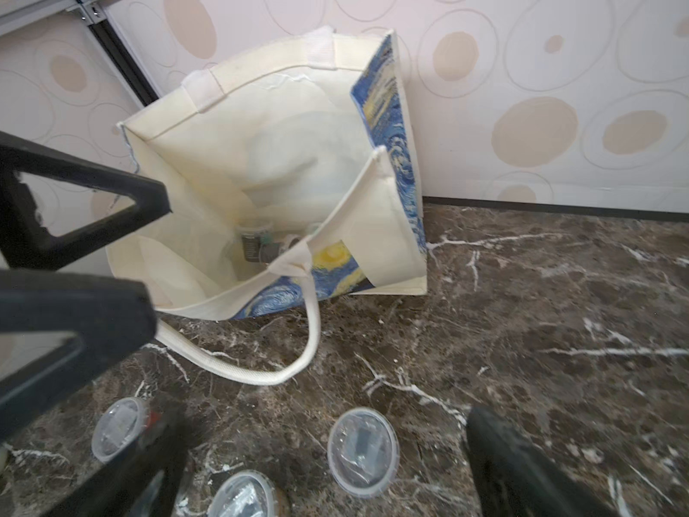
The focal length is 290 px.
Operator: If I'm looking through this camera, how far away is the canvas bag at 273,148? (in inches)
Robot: 16.4 inches.
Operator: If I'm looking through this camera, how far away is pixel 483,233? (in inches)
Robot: 18.8 inches.
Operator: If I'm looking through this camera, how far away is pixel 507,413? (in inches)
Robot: 12.9 inches.
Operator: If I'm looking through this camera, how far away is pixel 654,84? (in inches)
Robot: 14.2 inches.
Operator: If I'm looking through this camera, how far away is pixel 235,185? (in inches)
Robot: 17.4 inches.
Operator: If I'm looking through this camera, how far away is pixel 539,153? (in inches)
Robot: 18.2 inches.
